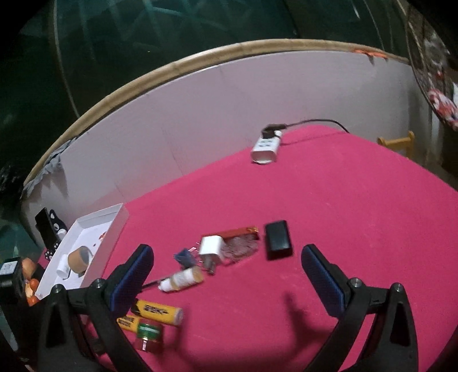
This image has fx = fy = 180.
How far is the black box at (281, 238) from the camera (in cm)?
20.9
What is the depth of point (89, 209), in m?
0.45
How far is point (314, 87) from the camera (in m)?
0.43
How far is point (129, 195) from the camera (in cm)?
46.2
